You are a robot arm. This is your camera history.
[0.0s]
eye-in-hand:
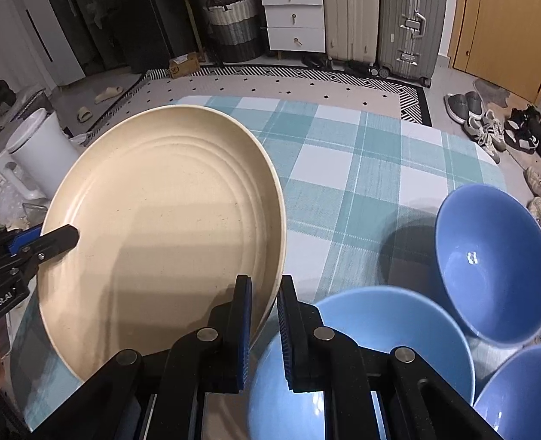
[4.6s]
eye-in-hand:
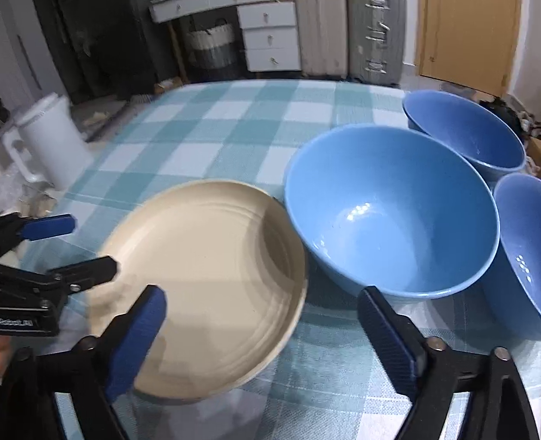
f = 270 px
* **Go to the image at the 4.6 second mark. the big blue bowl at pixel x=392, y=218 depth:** 26 centimeters
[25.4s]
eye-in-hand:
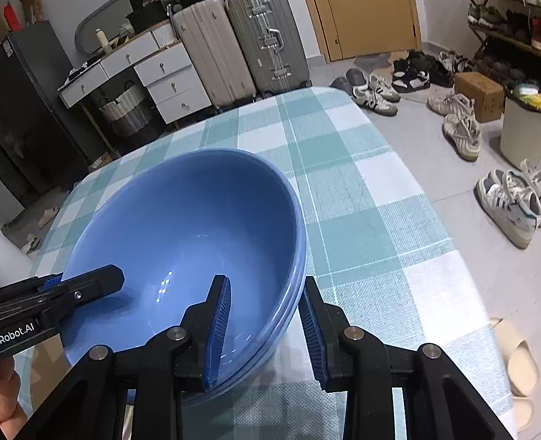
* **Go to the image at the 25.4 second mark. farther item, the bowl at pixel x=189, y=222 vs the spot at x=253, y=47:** The spot at x=253, y=47
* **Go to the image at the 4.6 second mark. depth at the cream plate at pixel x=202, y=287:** 24 centimeters
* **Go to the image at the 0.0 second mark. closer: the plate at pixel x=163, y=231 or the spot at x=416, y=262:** The plate at pixel x=163, y=231
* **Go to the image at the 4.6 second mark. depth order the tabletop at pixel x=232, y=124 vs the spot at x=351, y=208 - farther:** The tabletop at pixel x=232, y=124
